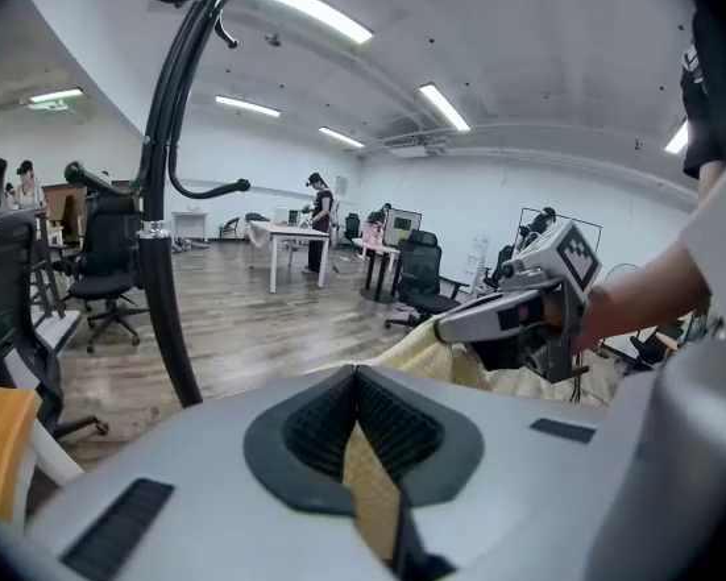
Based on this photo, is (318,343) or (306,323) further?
(306,323)

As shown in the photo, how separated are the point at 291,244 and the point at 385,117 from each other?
3.416 m

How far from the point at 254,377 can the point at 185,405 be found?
0.939 m

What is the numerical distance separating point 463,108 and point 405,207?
257.6 cm

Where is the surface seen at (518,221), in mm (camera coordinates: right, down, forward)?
(2879, -1200, 3019)

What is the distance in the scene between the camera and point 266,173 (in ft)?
13.432

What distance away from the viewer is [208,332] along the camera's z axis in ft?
4.393

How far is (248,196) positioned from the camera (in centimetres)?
408.7

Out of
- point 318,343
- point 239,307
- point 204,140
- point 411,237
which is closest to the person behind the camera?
point 318,343

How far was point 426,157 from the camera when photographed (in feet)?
13.575

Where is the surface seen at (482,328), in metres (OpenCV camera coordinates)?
(0.107, 0.035, 0.164)

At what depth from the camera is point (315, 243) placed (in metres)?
2.991

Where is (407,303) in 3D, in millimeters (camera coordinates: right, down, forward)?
(394, 118, 1732)

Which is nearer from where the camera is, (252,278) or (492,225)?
(252,278)

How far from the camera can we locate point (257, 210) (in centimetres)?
436.9

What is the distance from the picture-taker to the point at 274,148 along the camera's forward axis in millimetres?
3900

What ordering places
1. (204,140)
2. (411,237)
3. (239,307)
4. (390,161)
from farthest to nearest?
(390,161), (204,140), (411,237), (239,307)

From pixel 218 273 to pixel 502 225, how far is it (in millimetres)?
4893

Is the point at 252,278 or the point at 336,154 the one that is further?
the point at 336,154

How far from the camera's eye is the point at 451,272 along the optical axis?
4.059 meters

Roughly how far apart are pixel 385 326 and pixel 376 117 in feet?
14.314

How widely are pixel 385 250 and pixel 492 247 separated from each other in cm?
256.9

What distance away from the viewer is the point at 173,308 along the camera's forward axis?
241 millimetres
